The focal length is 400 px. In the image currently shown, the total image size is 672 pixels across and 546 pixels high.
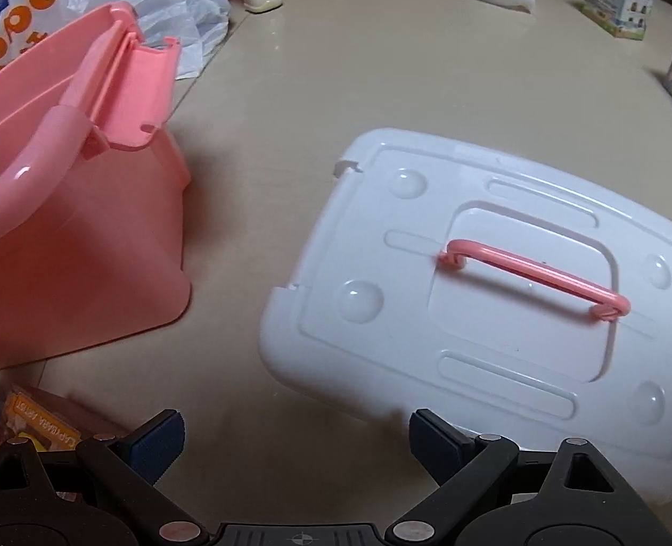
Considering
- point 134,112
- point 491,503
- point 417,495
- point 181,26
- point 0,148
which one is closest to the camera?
point 491,503

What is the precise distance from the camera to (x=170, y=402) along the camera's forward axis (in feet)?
0.707

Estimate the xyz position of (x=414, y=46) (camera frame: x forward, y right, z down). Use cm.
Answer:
(36.0, 8.5, -23.6)

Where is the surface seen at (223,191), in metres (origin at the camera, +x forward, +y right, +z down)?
(0.291, -0.084, -0.064)

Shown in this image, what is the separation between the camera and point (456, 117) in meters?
0.298

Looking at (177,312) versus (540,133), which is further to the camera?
(540,133)

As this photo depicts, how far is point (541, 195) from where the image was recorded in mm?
229

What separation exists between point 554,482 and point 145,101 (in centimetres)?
19.9

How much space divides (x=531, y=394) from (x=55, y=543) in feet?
0.646

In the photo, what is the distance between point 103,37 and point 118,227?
0.112 metres

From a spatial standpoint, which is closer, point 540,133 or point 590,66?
point 540,133

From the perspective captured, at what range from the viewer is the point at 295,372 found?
0.202 m

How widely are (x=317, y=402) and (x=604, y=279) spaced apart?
18.6 cm

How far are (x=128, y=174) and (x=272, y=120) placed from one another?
0.576ft

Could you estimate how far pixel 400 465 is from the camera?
0.602 feet

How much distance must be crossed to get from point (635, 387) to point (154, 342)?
29.2cm

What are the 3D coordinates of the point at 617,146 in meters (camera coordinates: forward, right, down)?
(0.269, 0.244, -0.117)

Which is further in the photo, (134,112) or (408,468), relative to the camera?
(408,468)

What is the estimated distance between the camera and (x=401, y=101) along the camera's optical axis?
0.315m

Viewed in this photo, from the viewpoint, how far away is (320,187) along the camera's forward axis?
10.93 inches

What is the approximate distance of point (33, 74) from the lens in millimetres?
198

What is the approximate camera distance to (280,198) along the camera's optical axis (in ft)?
0.911

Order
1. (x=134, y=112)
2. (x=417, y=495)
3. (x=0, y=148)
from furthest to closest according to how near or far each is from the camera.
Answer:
(x=0, y=148)
(x=417, y=495)
(x=134, y=112)
